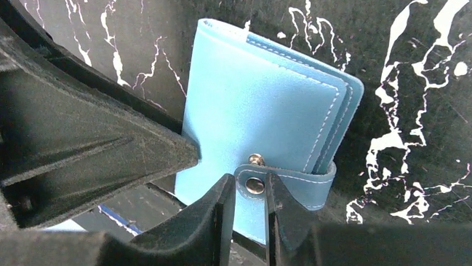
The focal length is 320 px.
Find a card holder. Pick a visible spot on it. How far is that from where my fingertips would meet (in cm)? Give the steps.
Where the fingertips would meet: pixel (247, 180), depth ~ 14.9 cm
Card holder: pixel (271, 105), depth ~ 13.7 cm
Ahead = object depth - fingertip depth = 13.7 - 14.9 = -1.2 cm
Right of the fingertips ~ 1.1 cm
Down from the fingertips ~ -3.4 cm
Straight-line distance = sqrt(ahead**2 + right**2 + down**2) = sqrt((-1.2)**2 + 1.1**2 + (-3.4)**2) = 3.8 cm
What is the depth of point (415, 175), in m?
0.138
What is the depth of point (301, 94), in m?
0.129
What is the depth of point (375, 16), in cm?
11.8
